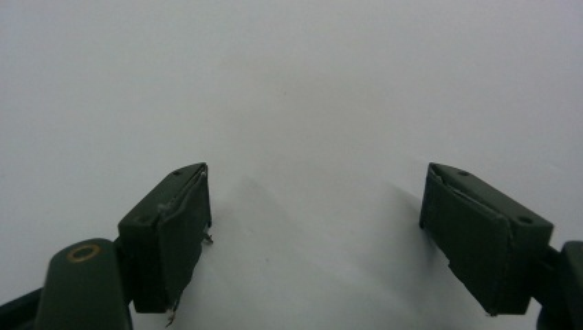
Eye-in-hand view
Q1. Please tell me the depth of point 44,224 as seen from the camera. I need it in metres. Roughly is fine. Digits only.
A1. 0.10

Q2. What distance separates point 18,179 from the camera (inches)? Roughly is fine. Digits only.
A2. 4

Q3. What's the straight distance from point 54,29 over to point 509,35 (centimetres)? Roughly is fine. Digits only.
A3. 25

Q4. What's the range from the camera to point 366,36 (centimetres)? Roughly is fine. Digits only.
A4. 16

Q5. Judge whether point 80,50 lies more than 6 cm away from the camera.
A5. yes

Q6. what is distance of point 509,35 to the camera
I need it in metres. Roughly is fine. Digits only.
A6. 0.17

